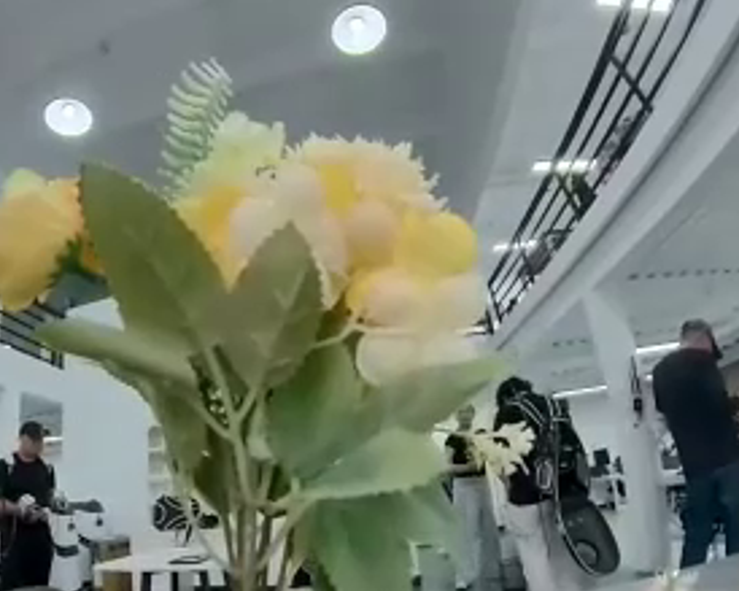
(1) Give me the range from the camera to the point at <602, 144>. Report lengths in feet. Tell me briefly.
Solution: I'd estimate 11.0ft.
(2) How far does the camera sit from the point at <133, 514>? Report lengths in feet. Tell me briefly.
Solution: That's 10.2ft.
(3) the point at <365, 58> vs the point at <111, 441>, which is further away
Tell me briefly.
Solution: I think the point at <365, 58>.
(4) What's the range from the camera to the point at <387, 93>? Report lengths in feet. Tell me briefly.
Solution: The point at <387, 93> sits about 15.0ft away.
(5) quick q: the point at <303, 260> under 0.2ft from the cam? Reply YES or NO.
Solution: NO
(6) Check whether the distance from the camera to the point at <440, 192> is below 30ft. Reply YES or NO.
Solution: YES
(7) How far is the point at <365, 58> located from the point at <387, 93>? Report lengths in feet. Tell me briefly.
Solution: Best guess: 1.7ft.
